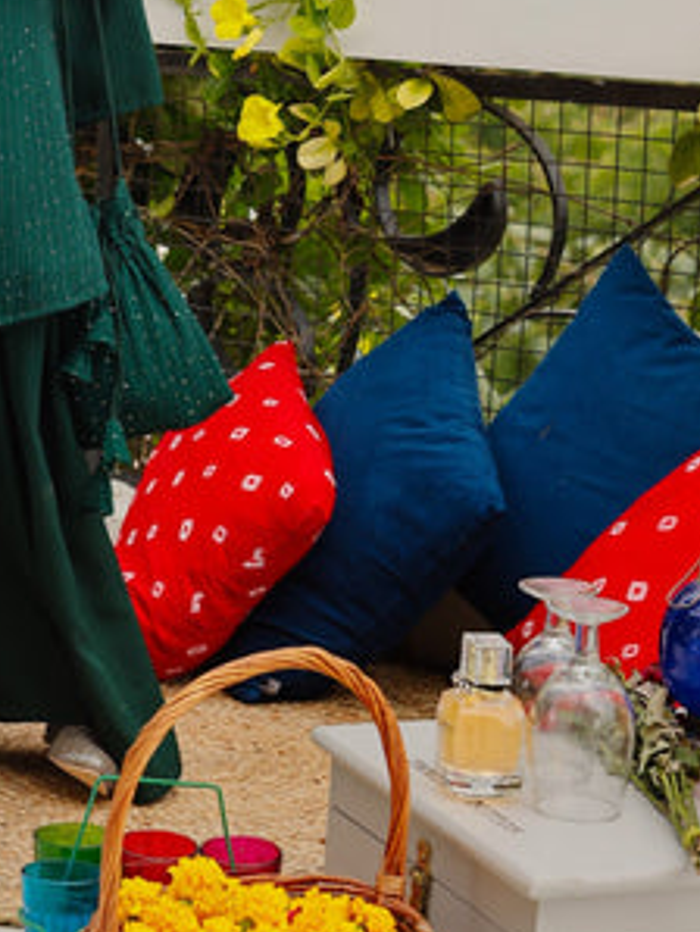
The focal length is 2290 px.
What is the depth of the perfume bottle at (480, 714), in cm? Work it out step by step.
Edges: (481, 632), (480, 797)
True span ≈ 14.1 cm
Apparent span = √((481 − 480)² + (797 − 632)²) = 165 px
Depth = focal length × true span ÷ apparent span = 2290 × 14.1 ÷ 165 = 195.7 cm
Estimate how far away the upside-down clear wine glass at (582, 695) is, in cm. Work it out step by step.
Edges: (589, 595), (577, 822)
True span ≈ 18.9 cm
Apparent span = √((589 − 577)² + (822 − 595)²) = 227 px
Depth = focal length × true span ÷ apparent span = 2290 × 18.9 ÷ 227 = 190.7 cm
